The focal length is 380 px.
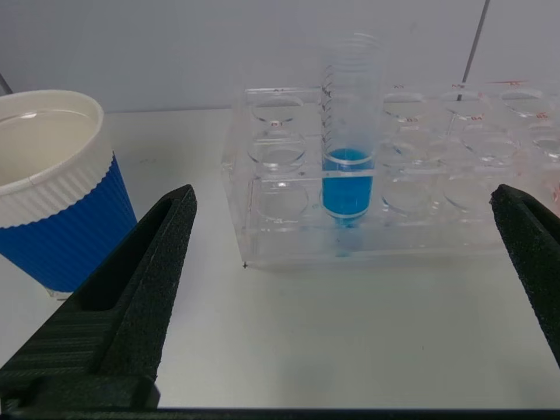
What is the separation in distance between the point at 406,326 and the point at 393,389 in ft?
0.120

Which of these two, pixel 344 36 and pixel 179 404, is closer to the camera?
pixel 179 404

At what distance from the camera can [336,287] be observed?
0.232m

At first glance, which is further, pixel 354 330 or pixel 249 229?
pixel 249 229

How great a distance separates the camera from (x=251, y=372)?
0.200 m

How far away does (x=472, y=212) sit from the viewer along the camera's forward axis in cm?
25.4

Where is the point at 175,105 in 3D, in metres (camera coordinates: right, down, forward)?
(-0.098, -0.099, 0.366)

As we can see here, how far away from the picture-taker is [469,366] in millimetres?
190

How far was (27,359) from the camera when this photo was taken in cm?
6.7

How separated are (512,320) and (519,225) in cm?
13.9

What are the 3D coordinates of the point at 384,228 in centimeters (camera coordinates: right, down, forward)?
(7.3, 1.3, 25.7)

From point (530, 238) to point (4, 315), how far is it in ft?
0.913

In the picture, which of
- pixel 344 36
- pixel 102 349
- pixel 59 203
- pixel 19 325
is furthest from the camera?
pixel 344 36

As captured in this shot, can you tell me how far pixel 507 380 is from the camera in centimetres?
18.3

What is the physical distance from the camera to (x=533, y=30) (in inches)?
11.73

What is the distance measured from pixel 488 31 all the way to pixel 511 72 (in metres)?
0.051

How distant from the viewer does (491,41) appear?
0.306 metres

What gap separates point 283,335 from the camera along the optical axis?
0.213 meters

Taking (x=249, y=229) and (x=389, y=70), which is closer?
(x=249, y=229)

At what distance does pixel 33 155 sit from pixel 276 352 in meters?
0.168

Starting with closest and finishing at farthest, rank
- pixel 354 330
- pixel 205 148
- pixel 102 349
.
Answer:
1. pixel 102 349
2. pixel 354 330
3. pixel 205 148

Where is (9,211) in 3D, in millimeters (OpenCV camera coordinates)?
(-121, 1, 179)

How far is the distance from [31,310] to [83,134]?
0.374 feet
